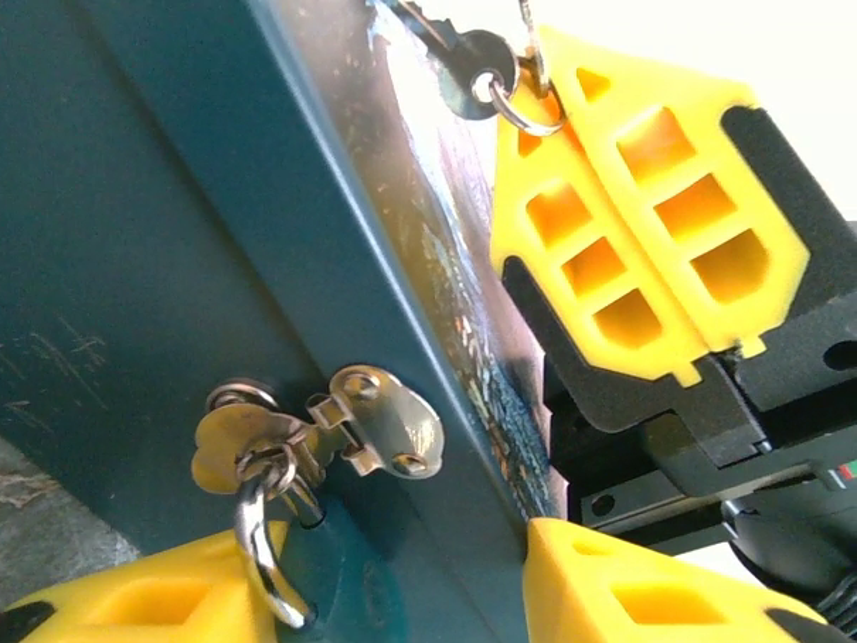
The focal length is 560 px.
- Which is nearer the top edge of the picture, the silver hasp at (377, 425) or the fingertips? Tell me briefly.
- The silver hasp at (377, 425) is nearer the top of the picture than the fingertips.
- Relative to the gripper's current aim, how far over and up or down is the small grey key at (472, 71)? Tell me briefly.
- Roughly 11 millimetres right and 72 millimetres up.
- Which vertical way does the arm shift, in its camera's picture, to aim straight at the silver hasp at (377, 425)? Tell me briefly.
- Should be up.
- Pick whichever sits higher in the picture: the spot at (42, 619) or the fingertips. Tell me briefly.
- In the picture, the fingertips appear higher than the spot at (42, 619).
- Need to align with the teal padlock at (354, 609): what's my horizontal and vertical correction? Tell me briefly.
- Approximately 7 millimetres left and 2 millimetres down.
